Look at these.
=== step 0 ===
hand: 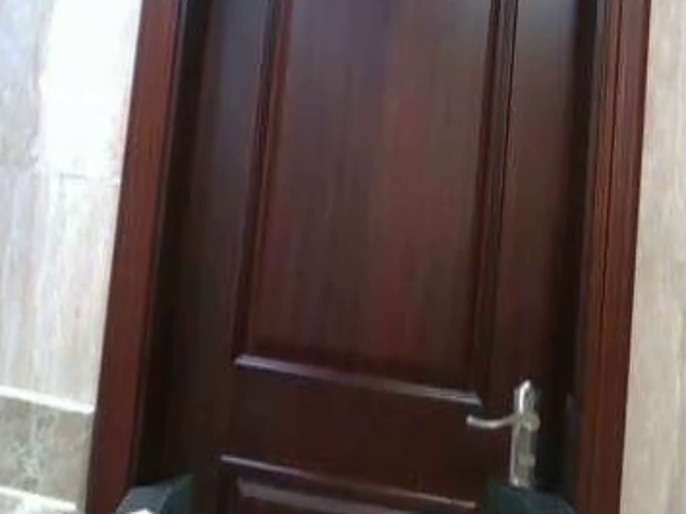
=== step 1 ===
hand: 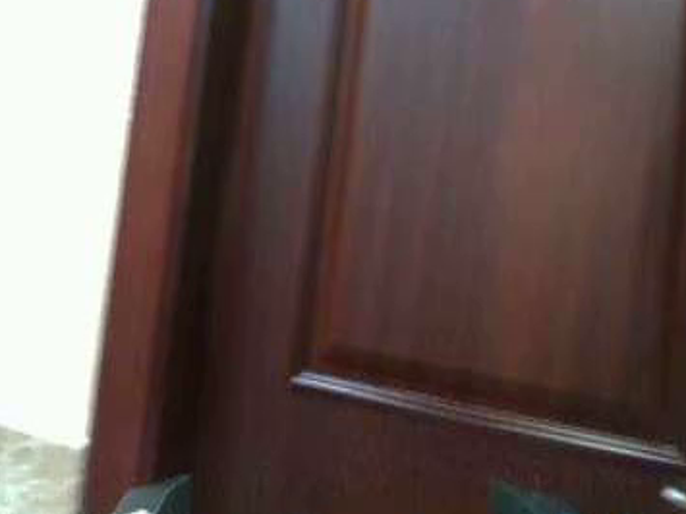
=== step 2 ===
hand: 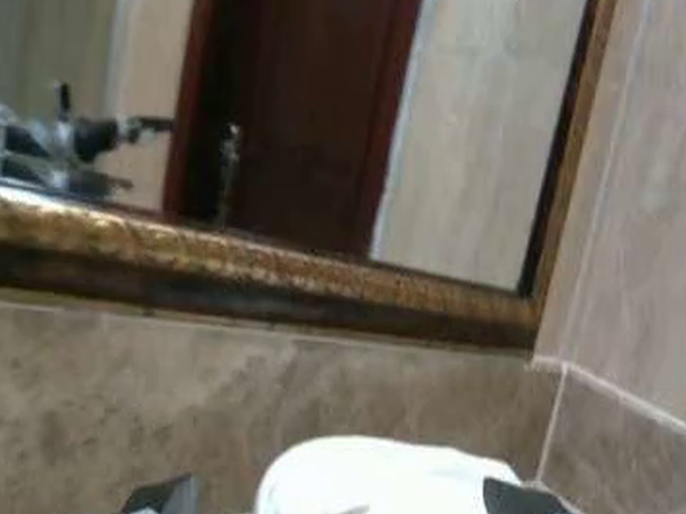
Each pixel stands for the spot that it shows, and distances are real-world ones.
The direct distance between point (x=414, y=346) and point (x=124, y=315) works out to 0.283 m.
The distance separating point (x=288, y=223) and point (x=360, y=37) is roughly 0.302 m.
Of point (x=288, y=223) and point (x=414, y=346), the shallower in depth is point (x=414, y=346).
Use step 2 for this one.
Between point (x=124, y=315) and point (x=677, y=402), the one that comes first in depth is point (x=124, y=315).
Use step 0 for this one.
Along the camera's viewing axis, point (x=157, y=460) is 1.042 m out.
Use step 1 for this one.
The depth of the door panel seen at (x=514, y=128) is 0.723 m.
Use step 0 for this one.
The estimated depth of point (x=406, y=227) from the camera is 1.090 m.
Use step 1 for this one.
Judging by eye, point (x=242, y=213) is 0.771 m from the camera.
